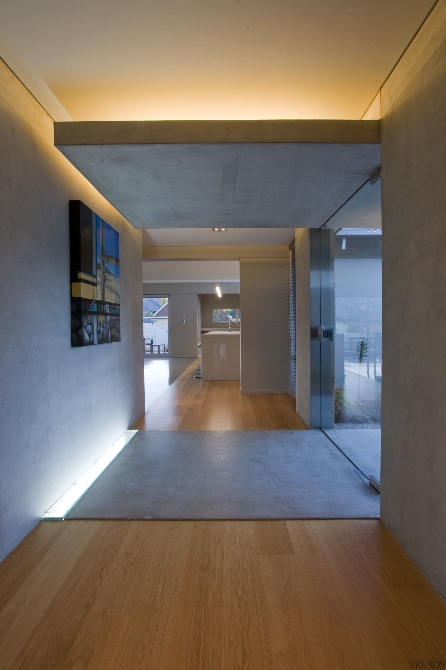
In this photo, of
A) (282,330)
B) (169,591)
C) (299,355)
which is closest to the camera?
(169,591)

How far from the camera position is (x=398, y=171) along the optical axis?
174cm

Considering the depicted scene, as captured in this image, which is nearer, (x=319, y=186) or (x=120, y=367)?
(x=319, y=186)

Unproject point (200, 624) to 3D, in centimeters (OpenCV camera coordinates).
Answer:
(-8, 109, 127)

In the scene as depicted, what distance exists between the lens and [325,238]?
3.63 m

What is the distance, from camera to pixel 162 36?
1.60m

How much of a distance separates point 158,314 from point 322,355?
35.2ft

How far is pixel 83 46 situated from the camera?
1664mm

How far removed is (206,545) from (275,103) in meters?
2.60

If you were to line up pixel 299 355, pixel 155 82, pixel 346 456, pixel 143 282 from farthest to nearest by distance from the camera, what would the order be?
pixel 143 282 → pixel 299 355 → pixel 346 456 → pixel 155 82

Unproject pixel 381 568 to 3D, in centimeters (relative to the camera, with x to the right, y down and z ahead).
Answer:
(73, 107, 155)

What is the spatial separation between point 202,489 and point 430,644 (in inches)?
55.9

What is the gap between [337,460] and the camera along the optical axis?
2797 mm

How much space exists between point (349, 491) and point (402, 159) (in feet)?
6.61

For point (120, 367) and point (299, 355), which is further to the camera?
point (299, 355)

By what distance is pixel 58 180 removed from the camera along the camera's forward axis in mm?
2176

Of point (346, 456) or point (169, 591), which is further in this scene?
point (346, 456)

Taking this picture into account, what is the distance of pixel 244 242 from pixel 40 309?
373 cm

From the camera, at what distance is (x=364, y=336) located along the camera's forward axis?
8.06ft

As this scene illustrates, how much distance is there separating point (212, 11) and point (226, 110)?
739 mm

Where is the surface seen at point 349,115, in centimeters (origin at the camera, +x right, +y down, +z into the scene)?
(84, -146, 225)

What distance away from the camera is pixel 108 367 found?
10.1 feet

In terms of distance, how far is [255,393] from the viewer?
584 cm
